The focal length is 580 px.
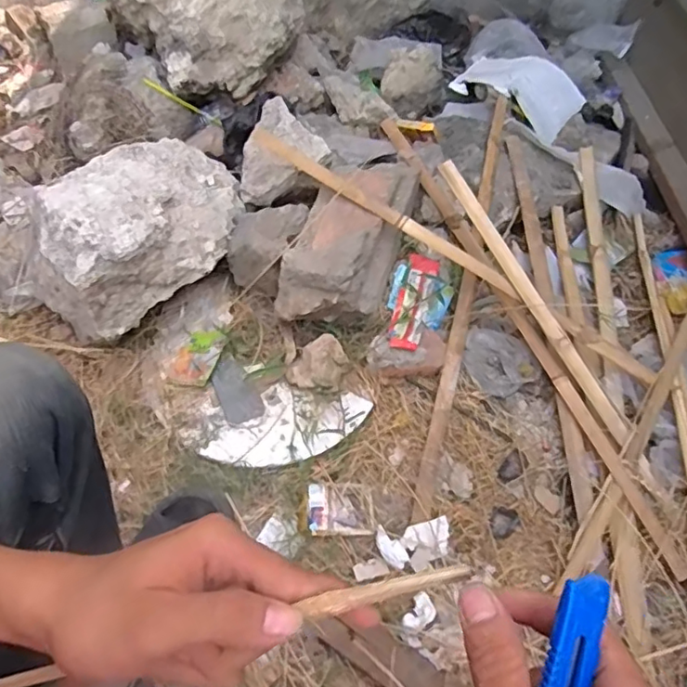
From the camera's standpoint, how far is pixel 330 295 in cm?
87.0

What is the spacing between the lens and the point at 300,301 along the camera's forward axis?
34.50 inches

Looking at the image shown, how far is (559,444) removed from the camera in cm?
88.9

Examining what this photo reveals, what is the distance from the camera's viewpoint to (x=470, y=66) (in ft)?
4.32

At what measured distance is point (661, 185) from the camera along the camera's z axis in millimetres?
1129

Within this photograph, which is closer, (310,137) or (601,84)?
(310,137)

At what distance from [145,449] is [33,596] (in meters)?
0.59

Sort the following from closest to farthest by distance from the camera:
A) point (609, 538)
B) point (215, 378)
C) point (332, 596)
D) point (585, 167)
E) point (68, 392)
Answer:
point (332, 596)
point (68, 392)
point (609, 538)
point (215, 378)
point (585, 167)

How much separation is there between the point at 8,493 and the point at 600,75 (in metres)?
1.48

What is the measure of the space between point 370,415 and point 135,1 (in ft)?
2.97

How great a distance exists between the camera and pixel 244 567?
281mm

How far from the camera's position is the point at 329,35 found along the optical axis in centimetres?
131.7

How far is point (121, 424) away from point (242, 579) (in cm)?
65.8

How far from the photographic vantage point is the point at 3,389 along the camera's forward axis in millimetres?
370

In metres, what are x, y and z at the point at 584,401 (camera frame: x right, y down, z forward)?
(0.373, 0.089, 0.886)

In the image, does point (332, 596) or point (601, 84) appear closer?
point (332, 596)

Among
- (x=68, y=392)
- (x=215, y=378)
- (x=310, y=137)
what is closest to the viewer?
(x=68, y=392)

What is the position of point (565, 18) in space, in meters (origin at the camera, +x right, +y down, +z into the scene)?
(0.561, -0.821, 1.399)

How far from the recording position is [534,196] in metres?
1.09

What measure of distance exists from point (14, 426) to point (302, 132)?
77.4cm

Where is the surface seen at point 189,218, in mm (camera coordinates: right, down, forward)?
(-244, -199, 914)

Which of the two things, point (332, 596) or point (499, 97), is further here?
point (499, 97)

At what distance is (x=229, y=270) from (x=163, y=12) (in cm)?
53.9
